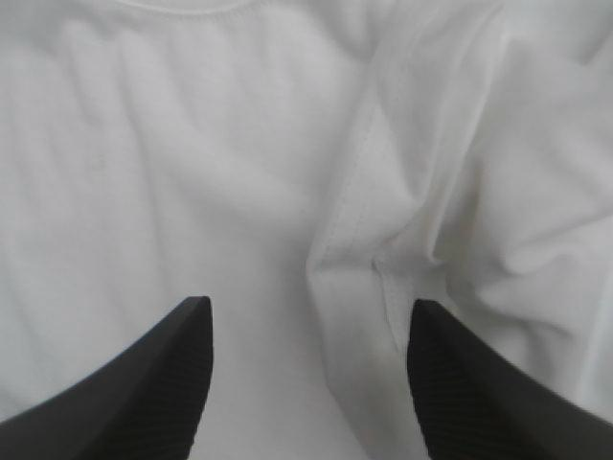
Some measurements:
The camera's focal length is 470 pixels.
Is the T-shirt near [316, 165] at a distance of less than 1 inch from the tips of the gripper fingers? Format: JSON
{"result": false}

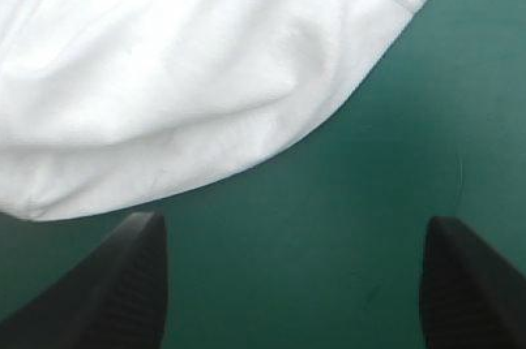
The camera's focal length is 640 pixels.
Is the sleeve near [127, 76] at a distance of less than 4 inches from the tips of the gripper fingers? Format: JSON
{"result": false}

